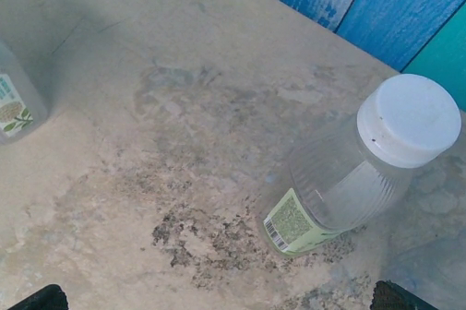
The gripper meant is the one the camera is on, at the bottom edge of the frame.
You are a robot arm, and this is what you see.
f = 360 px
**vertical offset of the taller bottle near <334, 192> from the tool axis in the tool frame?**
down 0.024 m

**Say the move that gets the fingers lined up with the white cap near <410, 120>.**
right 0.080 m; up 0.026 m

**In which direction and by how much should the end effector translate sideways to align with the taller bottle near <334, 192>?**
right 0.063 m

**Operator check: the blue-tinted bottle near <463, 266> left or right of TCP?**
right

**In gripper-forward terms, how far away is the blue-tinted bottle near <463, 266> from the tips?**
0.113 m

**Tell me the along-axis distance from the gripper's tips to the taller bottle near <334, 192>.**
0.102 m

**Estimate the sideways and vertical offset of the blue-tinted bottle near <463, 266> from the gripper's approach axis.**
right 0.159 m; down 0.084 m

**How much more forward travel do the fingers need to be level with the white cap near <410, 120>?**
0.076 m

